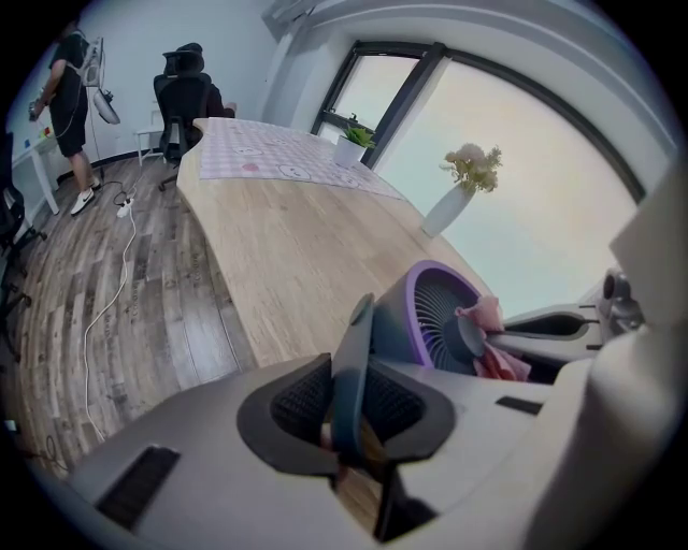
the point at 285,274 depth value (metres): 0.17
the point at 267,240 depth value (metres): 0.19
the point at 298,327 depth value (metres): 0.14
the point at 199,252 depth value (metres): 0.87
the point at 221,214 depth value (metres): 0.18
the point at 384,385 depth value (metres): 0.08
